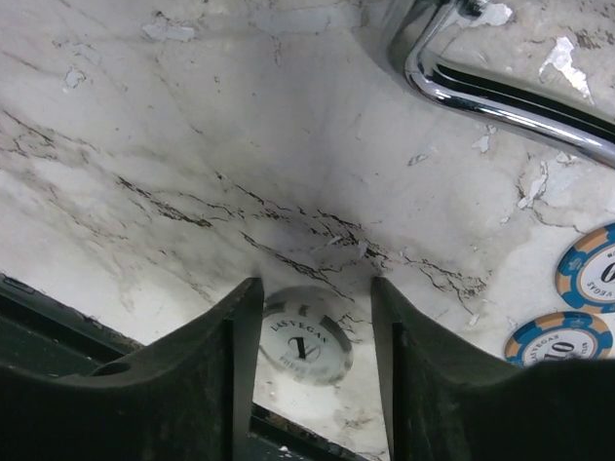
Of the silver handle at 552,122 and the pale chip at 305,338, which lies nearer to the camera? The silver handle
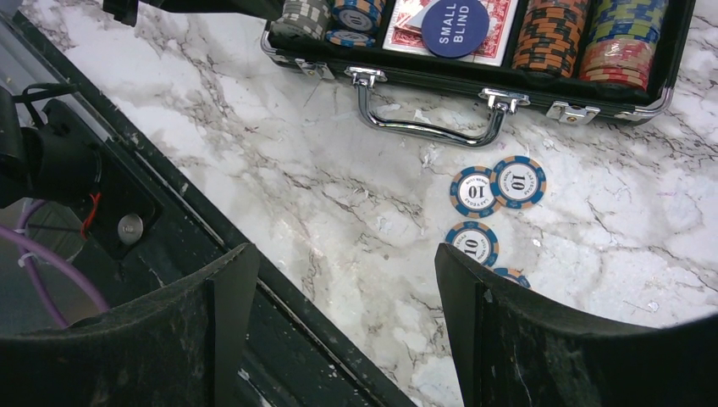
Of the silver handle at 428,127 and point 84,249, which lies nearer to the camera? The silver handle at 428,127
